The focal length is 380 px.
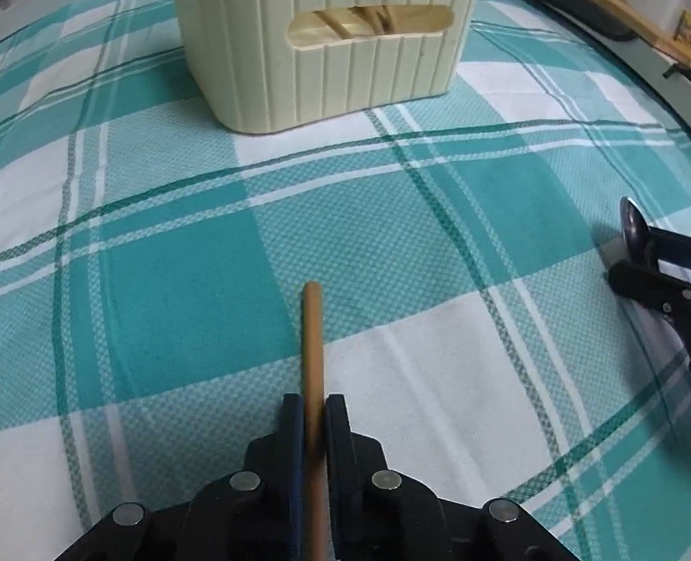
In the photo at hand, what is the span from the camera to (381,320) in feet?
0.46

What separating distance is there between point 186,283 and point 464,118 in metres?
0.18

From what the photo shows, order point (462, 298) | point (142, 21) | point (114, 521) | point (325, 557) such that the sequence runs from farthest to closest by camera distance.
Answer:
point (142, 21) → point (462, 298) → point (325, 557) → point (114, 521)

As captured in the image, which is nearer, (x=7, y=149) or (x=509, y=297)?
(x=509, y=297)

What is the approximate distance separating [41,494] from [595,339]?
24.0 cm

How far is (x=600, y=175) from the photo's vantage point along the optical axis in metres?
0.20

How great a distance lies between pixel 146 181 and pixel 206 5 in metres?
0.09

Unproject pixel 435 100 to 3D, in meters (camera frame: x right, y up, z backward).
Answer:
(0.059, 0.114, -0.216)

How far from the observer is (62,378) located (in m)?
0.11

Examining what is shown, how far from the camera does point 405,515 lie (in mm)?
65

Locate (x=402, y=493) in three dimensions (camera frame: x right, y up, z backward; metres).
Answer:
(0.013, -0.046, -0.073)

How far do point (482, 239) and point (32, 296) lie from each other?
0.678 feet

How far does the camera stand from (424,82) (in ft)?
0.67

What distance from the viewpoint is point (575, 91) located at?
0.26m

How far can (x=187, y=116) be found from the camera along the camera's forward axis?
0.19 meters

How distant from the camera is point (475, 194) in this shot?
176 millimetres

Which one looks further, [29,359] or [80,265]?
[80,265]

